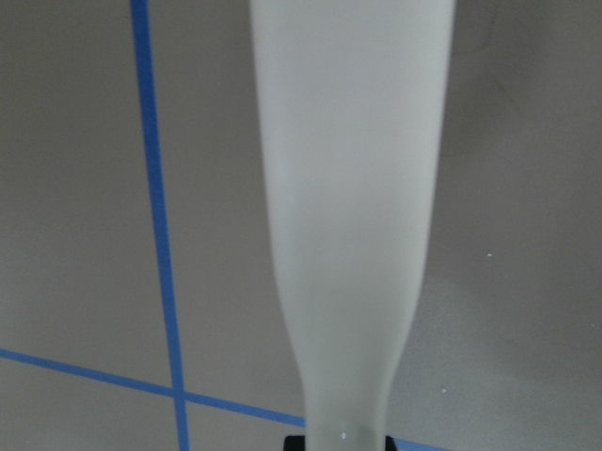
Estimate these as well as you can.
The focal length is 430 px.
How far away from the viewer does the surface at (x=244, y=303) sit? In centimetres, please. Approximately 29.2 cm
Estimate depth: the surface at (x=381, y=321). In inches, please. Approximately 7.2 in
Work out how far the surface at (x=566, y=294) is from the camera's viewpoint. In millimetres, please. Approximately 237 mm
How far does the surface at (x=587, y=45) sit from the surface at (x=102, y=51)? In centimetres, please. Approximately 23.8 cm
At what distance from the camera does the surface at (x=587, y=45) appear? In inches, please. Approximately 7.3 in
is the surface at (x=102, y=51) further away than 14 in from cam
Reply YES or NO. NO
